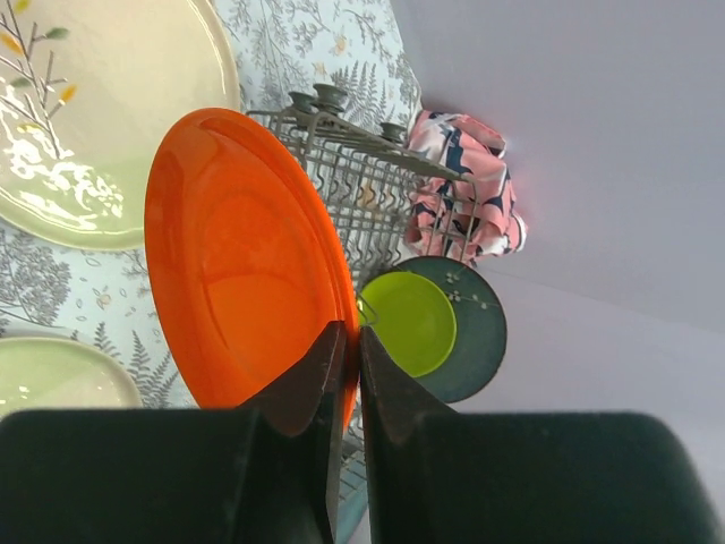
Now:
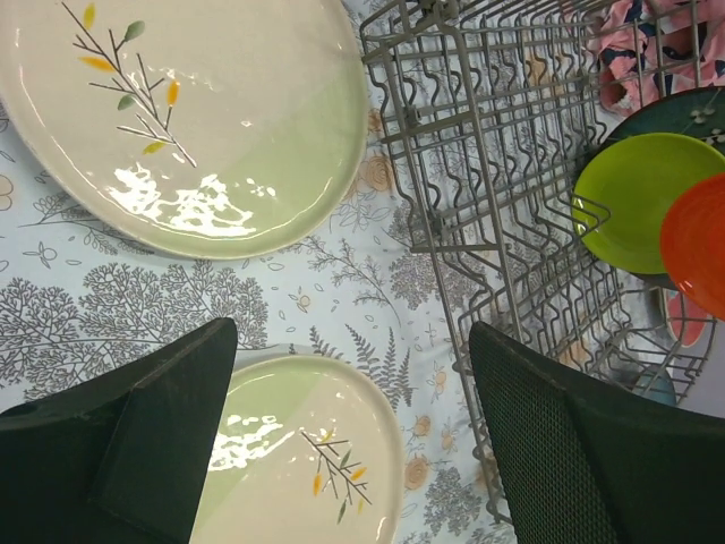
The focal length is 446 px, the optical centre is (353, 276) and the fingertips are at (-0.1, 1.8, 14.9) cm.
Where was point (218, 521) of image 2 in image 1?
out of view
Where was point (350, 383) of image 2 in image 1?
[115, 381]
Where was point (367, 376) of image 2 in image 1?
[133, 380]
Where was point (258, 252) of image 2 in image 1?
[83, 246]
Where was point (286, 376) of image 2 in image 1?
[57, 357]
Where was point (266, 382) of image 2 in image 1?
[35, 356]
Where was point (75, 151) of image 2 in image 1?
out of view
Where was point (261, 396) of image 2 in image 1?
[24, 366]
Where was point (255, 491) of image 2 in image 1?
out of view
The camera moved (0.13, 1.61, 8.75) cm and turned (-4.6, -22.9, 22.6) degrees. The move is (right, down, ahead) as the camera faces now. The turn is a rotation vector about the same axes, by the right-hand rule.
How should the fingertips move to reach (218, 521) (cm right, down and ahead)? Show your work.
In image 1: out of view, so can't triangulate
Estimated depth ≈ 26.2 cm
Right of the camera ≈ -8.1 cm
Down from the camera ≈ 14.6 cm
Offset = (right, down, depth) − fingertips = (-8.1, 14.6, 26.2) − (-0.1, 1.8, 14.9) = (-8.0, 12.8, 11.3) cm
Would the fingertips close on that exact spot? no
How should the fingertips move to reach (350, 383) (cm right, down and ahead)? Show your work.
In image 1: (115, 381)
Lens distortion: small
Without the rotation = (115, 381) rotated by (4.6, 22.9, -22.6) degrees = (354, 377)
Disparity in y = 377 − 383 = -6 px, too small to triangulate
Estimated depth ≈ 31.8 cm
Right of the camera = (x − centre x) × depth ÷ focal length = (350 − 353) × 31.8 ÷ 446 = -0.2 cm
Down from the camera = (y − centre y) × depth ÷ focal length = (383 − 276) × 31.8 ÷ 446 = 7.6 cm
Offset = (right, down, depth) − fingertips = (-0.2, 7.6, 31.8) − (-0.1, 1.8, 14.9) = (-0.1, 5.8, 16.9) cm
Would the fingertips close on that exact spot? no
